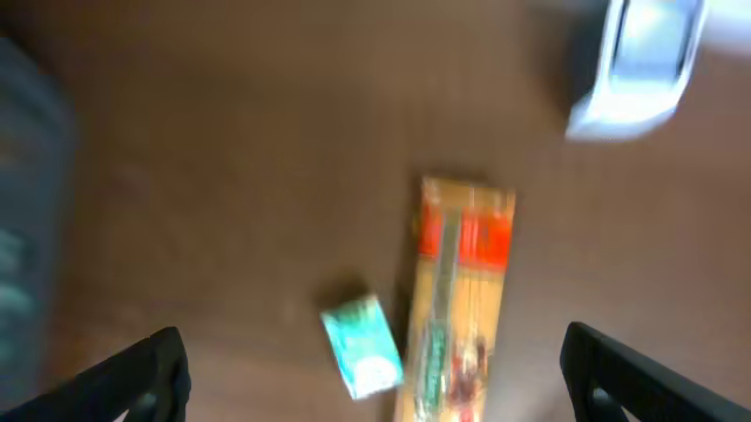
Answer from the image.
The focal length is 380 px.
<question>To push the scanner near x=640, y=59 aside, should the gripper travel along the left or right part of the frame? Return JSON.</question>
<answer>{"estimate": "right"}</answer>
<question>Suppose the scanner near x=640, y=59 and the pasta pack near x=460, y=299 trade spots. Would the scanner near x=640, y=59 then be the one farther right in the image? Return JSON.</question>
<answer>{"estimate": "no"}</answer>
